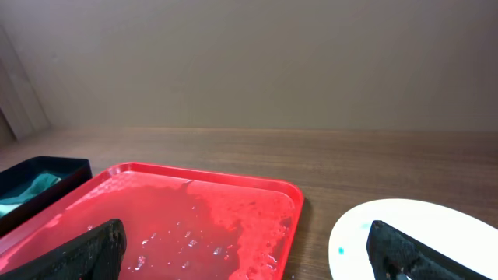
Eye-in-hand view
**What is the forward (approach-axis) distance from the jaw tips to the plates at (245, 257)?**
5.6 in

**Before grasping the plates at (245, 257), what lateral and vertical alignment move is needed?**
0.1 in to the left, then 7.2 in down

